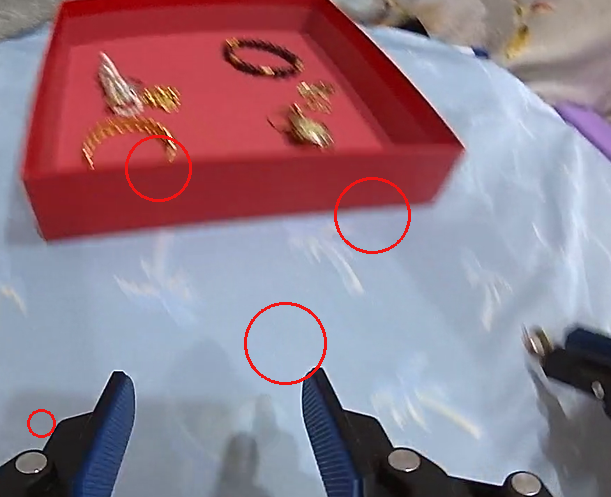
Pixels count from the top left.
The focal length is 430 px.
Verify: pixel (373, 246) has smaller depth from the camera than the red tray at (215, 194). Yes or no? no
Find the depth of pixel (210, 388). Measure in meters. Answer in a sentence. The camera is 0.158 m from pixel (210, 388).
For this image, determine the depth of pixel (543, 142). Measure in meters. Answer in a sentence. Pixel (543, 142) sits about 0.427 m away.
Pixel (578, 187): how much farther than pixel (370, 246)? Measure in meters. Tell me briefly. Just about 0.137 m.
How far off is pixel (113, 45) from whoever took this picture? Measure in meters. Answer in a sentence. Pixel (113, 45) sits about 0.324 m away.
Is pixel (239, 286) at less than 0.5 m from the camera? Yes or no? yes
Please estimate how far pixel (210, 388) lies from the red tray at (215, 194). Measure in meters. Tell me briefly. Estimated: 0.094 m.
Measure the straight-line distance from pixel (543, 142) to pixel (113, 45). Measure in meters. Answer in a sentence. My estimate is 0.457 m.
